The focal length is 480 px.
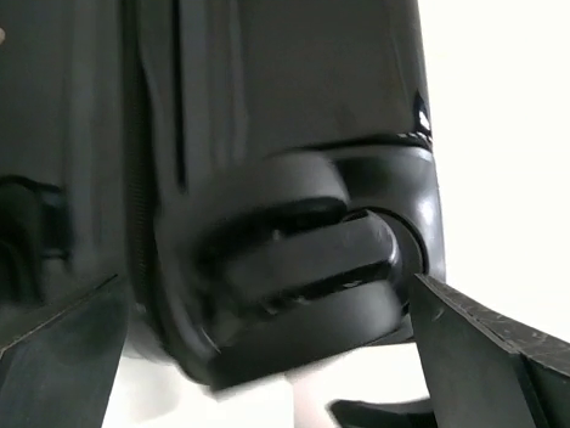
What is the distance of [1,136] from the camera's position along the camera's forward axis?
0.220 meters

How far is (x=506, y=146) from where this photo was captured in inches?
33.98

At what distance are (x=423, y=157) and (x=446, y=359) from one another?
8.4 centimetres

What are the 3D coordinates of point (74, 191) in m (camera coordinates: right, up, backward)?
(-0.088, 0.009, -0.200)

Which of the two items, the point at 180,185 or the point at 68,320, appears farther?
the point at 180,185

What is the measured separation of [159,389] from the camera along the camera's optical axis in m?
0.398

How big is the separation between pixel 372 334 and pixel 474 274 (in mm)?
749

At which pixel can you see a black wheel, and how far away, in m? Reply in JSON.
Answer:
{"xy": [297, 262], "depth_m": 0.164}

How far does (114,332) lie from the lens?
0.137 meters

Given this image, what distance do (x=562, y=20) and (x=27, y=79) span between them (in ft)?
3.136

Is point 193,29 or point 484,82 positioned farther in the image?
point 484,82

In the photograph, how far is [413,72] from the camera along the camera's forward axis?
183 millimetres

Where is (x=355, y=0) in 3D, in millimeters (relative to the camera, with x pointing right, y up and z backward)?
(28, 84, -189)

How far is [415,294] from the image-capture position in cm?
14.6

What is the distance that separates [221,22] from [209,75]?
2.3 centimetres

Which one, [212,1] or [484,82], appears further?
[484,82]

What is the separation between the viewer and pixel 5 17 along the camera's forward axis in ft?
0.770

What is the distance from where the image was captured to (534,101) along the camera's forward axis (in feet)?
2.835
